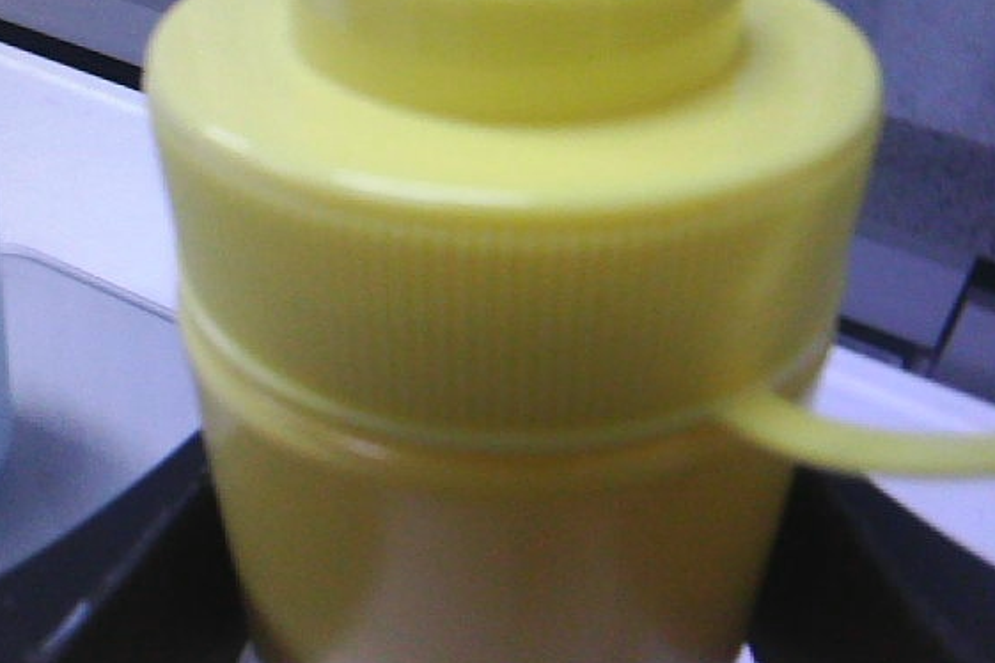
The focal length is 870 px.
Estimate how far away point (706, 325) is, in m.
0.063
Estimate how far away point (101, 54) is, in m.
0.472
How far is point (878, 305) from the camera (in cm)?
34.1
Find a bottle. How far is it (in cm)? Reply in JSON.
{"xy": [518, 263], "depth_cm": 5.6}
